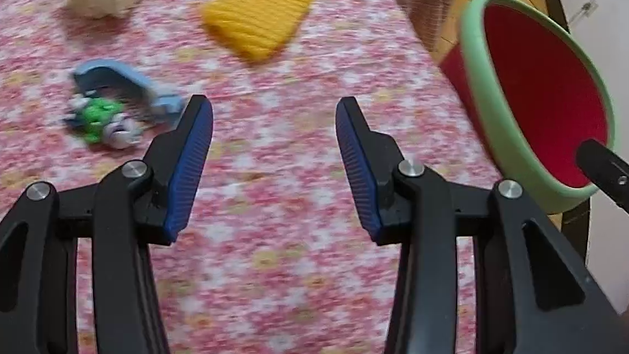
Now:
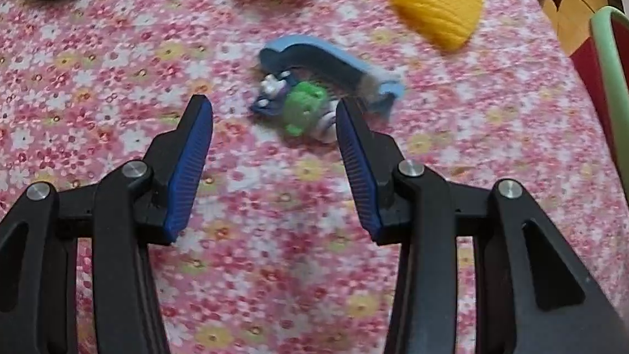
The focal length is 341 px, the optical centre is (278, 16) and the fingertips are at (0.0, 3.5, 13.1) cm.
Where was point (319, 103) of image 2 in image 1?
[106, 115]
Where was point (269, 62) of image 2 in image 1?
[82, 84]
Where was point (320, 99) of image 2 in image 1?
[108, 112]
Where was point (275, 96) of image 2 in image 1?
[79, 110]
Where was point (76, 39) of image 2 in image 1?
out of view
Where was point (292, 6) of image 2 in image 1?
[112, 34]
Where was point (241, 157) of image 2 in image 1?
[55, 160]
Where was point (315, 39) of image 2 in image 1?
[112, 62]
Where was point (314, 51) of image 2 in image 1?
[110, 72]
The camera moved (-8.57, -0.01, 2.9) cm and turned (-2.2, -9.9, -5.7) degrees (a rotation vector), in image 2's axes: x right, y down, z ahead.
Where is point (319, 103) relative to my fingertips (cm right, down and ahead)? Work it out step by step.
In image 1: (106, 115)
Lens distortion: too large to triangulate
Depth by eye ≈ 14.6 cm
Right of the camera = (x - centre x) · depth / focal length = (319 - 278) · 14.6 / 341 = 1.8 cm
Down from the camera = (y - centre y) · depth / focal length = (103 - 16) · 14.6 / 341 = 3.7 cm
From the fingertips = (right, down, depth) - fingertips = (1.8, 3.7, 14.6) - (0.0, 3.5, 13.1) = (1.8, 0.2, 1.5) cm
Would closing now pinch that exact spot? maybe
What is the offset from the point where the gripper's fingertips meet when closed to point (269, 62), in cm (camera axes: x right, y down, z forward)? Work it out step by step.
In image 1: (82, 84)
Lens distortion: too large to triangulate
Depth by eye ≈ 16.7 cm
Right of the camera = (x - centre x) · depth / focal length = (269 - 278) · 16.7 / 341 = -0.4 cm
Down from the camera = (y - centre y) · depth / focal length = (62 - 16) · 16.7 / 341 = 2.3 cm
From the fingertips = (right, down, depth) - fingertips = (-0.4, 2.3, 16.7) - (0.0, 3.5, 13.1) = (-0.4, -1.2, 3.6) cm
Would closing now pinch that exact spot? no
